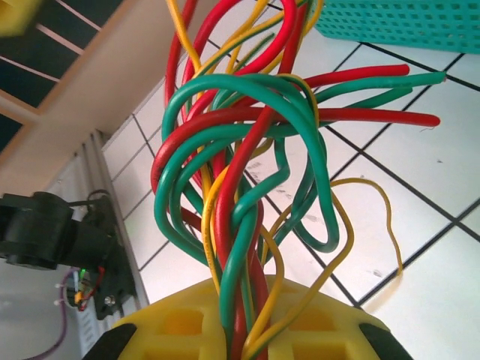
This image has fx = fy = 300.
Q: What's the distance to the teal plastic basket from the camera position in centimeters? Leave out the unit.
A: 24.0
